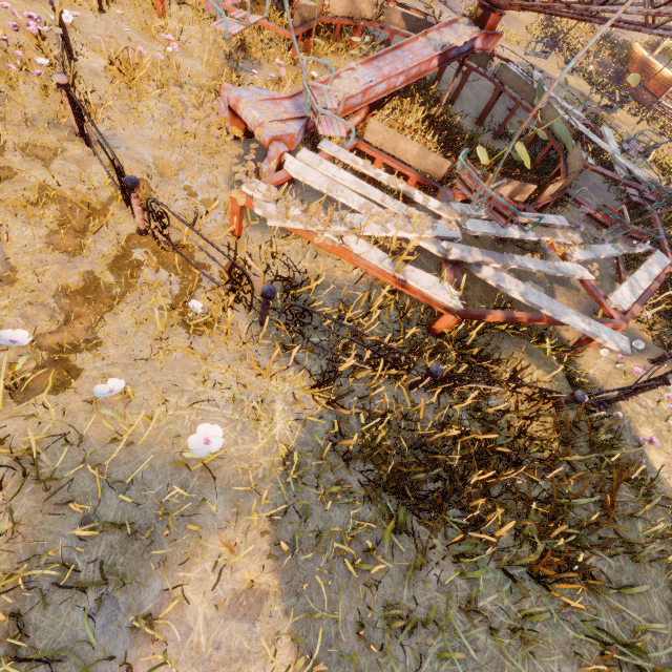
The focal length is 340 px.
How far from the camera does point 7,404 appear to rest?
9.61 feet

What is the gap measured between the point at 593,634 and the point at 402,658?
1773 mm

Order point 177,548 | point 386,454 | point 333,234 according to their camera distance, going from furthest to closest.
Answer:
point 333,234 → point 386,454 → point 177,548

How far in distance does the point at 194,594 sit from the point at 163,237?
3.67m

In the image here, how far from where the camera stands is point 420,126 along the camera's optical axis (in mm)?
7305

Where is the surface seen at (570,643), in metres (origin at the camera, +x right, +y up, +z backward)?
(1.99, -2.61, -2.85)

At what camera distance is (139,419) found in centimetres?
286

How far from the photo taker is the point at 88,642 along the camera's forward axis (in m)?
2.19

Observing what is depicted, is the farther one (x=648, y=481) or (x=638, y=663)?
(x=648, y=481)

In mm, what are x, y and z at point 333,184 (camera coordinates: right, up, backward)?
(-37, 2150, -4762)

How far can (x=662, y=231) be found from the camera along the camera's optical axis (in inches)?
202

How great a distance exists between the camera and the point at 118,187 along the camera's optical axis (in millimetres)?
4324

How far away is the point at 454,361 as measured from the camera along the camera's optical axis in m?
4.57

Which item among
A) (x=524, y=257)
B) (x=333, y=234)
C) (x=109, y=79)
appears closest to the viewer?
(x=333, y=234)

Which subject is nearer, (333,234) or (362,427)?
(362,427)

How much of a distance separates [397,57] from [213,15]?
472 cm

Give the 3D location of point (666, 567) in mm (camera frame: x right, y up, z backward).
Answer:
(3595, -2521, -3658)

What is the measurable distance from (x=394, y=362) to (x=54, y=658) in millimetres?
3502

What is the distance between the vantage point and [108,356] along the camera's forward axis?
11.2ft

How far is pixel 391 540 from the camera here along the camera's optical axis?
9.91ft

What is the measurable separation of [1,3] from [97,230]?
4666mm

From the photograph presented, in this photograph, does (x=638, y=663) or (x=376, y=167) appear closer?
(x=638, y=663)

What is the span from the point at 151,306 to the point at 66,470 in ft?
6.04
